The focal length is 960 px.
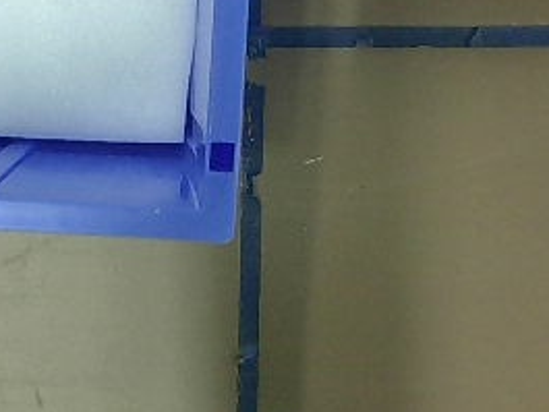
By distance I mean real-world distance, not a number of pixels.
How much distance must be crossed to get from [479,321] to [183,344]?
147 millimetres

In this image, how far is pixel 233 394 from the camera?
0.488m

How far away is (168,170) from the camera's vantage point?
15.67 inches

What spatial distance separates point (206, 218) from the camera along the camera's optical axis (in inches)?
12.91

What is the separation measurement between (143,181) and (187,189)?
2.4cm

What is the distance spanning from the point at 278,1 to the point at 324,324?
0.526 feet

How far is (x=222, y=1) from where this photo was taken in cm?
32.1

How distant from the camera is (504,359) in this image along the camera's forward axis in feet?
1.639

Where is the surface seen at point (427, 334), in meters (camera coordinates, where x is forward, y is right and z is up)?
(0.493, 0.075, -0.064)

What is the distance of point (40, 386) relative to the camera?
0.477 meters

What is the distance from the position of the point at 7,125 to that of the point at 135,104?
0.191 feet

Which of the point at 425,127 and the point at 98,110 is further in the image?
the point at 425,127

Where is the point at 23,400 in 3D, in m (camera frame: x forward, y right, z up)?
(0.477, -0.127, -0.099)

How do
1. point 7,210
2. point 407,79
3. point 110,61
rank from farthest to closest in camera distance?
point 407,79 > point 110,61 > point 7,210

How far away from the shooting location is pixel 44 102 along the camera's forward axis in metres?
0.416

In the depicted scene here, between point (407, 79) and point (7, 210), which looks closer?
point (7, 210)

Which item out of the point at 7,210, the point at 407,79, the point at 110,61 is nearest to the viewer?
the point at 7,210

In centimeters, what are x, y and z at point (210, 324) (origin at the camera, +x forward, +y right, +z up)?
(48.0, -3.2, -5.9)

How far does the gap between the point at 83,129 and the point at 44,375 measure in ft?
0.447

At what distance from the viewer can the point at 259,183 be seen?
1.539 ft

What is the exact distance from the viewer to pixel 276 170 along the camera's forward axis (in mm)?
469

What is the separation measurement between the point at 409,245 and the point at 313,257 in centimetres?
4.7

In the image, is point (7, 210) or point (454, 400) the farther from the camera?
point (454, 400)
